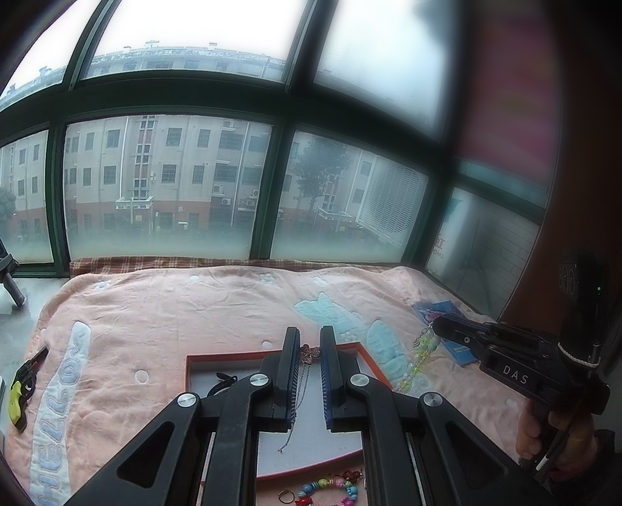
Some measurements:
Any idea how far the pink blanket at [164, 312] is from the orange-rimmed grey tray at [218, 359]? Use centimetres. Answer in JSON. {"result_cm": 17.4}
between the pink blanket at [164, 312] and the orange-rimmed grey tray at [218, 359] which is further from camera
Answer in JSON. {"result": "pink blanket"}
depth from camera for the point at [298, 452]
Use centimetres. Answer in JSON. {"result_cm": 23.9}
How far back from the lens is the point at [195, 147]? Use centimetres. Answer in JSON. {"result_cm": 45.6}
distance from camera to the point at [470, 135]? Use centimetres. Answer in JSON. {"result_cm": 62.8}
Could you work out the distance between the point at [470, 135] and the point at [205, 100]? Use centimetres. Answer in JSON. {"result_cm": 85.8}
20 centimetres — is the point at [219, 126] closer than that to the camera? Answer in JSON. {"result": false}
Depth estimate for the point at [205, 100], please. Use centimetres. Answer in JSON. {"result_cm": 37.6}
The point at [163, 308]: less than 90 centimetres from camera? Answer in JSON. {"result": true}
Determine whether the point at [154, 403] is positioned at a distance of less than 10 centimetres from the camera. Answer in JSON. {"result": false}
